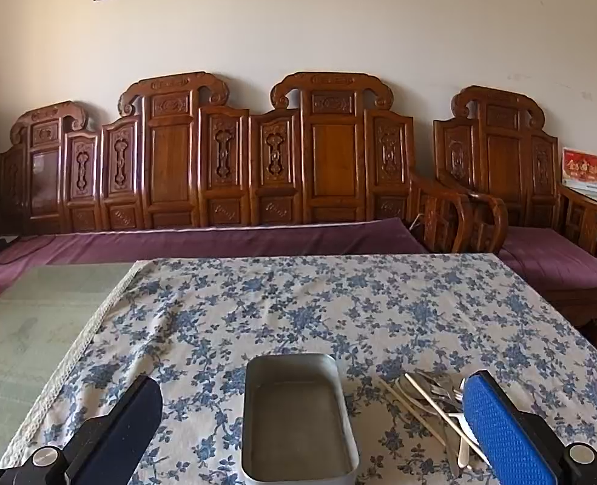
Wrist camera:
Less than 3.1 m between the lens and the point at (529,244)? (yes/no)
Yes.
Give me the range from the camera to the point at (327,162). A rough figure will do.
About 1.5 m.
Measure the point at (367,23) to the point at (338,102), straight line. A rough figure will do.
About 0.4 m.
Depth to the point at (24,90), please. A rough figure will do.
About 1.5 m.
Give the depth of the point at (338,102) relative to the camera. A rough figure will do.
About 1.5 m.
Determine whether the point at (216,228) is positioned at a distance of less than 4 m from the camera. (yes/no)
Yes.
